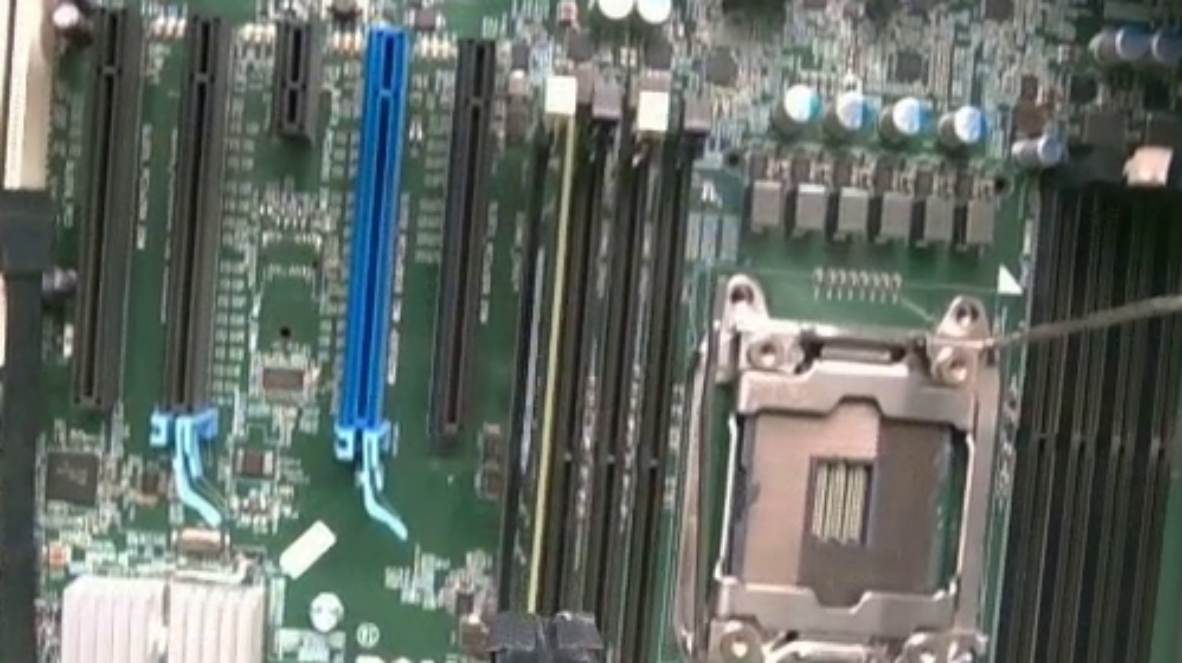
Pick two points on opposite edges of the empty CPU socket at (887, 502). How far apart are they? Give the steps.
Real size: about 6.6 cm
Edge pixels: (724, 485), (986, 513)
Size in the image = sqrt((986 - 724)^2 + (513 - 485)^2) = 263 px
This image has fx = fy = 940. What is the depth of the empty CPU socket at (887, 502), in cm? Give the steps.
Distance = focal length * real size / size in the image = 940 * 6.6 / 263 = 23.6 cm
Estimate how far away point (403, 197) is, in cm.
22.0
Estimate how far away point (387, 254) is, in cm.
21.1
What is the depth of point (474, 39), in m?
0.208
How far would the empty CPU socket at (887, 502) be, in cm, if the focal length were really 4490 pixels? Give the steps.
Distance = focal length * real size / size in the image = 4490 * 6.6 / 263 = 112.7 cm
